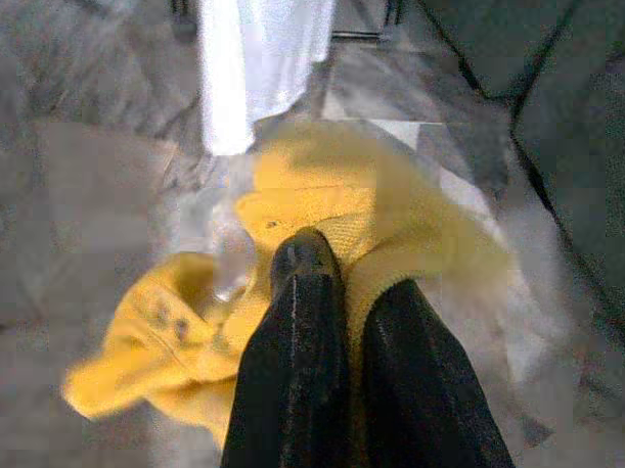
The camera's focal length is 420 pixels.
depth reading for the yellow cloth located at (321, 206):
106mm
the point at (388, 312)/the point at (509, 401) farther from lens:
the point at (509, 401)
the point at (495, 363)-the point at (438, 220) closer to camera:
the point at (438, 220)
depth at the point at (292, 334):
62mm
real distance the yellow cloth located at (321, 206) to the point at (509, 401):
765mm
